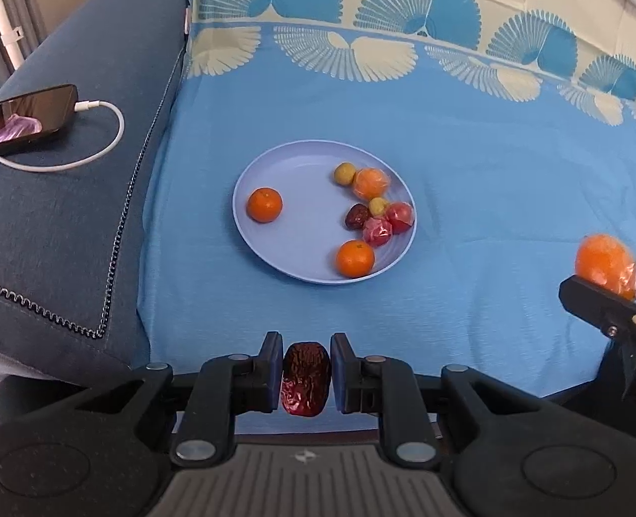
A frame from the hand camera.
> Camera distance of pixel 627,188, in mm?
520 mm
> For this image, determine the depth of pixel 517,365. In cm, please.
33.8 cm
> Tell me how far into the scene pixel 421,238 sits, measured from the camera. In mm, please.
417 mm
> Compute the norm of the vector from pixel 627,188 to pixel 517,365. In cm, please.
48.6 cm
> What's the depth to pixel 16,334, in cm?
18.6 cm
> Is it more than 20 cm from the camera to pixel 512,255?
Yes
